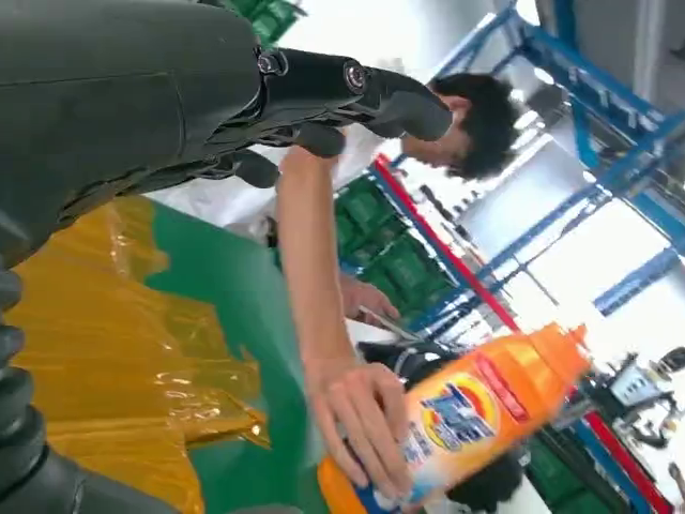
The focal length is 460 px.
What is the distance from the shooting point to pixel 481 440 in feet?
1.25

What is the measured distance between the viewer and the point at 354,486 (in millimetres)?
371

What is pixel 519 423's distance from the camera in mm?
382

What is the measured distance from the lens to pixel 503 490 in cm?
59.2

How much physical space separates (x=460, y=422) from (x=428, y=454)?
3.8cm

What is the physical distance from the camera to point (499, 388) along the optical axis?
385mm

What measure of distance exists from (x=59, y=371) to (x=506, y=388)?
0.33m

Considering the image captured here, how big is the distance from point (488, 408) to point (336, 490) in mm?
145

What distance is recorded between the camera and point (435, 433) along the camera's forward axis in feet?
1.26

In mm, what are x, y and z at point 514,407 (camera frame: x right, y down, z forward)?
(142, 125, 380)

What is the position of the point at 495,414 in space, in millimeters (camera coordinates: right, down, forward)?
(127, 132, 381)

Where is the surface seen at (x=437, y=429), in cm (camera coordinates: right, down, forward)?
(7.9, 14.5, 38.4)

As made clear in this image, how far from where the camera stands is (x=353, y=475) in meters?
0.37

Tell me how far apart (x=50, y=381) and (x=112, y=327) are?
0.229ft

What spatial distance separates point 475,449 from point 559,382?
0.292 feet

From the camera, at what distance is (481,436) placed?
38.1 centimetres

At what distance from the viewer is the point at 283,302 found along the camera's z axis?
23.56 inches
